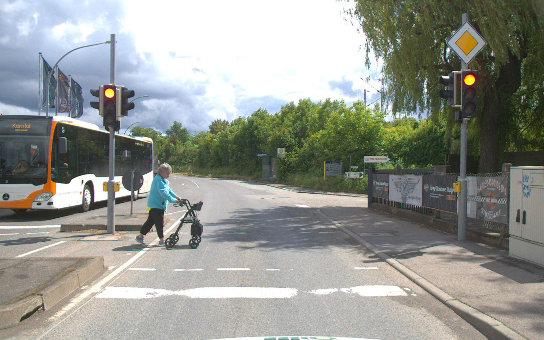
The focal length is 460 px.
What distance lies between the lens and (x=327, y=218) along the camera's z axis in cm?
1372

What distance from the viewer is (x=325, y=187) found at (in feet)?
114

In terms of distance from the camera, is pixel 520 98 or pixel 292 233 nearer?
pixel 292 233

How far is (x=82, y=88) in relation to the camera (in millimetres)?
35536

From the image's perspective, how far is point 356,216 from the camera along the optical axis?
14.0 m

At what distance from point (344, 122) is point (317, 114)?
6.82m

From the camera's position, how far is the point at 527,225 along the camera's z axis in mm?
6898

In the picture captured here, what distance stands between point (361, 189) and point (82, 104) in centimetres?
2239

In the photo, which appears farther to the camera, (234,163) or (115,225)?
(234,163)

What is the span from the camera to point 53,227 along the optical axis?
11542 mm

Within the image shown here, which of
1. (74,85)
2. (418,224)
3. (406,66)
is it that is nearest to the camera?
(418,224)

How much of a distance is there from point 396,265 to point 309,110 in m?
42.9

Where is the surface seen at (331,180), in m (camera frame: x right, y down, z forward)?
(4.25, 0.94, 35.19)

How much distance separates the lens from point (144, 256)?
7.75m

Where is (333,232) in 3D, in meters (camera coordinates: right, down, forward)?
(1.35, 1.47, 10.82)

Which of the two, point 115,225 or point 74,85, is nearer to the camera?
point 115,225

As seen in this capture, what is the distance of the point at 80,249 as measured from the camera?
8.35 meters

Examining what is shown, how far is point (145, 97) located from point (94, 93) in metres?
49.8

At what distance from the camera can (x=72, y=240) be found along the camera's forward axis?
9422 mm

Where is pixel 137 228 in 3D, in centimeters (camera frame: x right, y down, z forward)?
(-317, 133, 1044)

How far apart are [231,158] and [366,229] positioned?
63462mm

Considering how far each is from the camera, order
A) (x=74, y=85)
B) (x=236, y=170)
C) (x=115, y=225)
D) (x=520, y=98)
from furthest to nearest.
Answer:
1. (x=236, y=170)
2. (x=74, y=85)
3. (x=520, y=98)
4. (x=115, y=225)

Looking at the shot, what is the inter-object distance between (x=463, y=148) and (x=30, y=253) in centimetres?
1900
